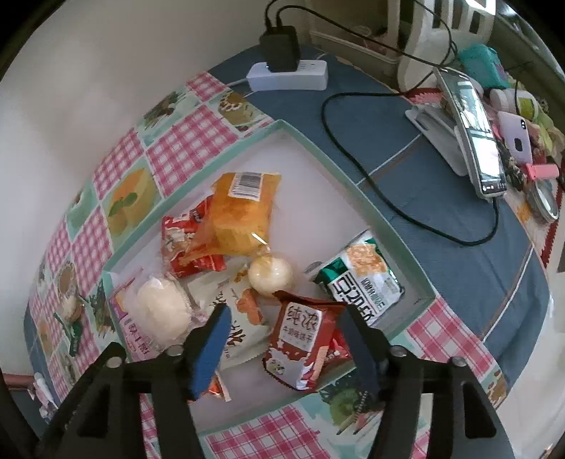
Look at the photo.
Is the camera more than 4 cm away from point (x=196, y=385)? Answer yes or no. yes
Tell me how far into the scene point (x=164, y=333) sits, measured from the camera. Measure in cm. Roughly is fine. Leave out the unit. 15
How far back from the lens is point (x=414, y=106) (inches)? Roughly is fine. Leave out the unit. 9
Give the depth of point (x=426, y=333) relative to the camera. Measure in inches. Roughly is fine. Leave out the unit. 6
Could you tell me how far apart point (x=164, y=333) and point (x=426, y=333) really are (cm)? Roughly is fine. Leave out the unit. 23
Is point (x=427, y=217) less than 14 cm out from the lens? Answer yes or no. no
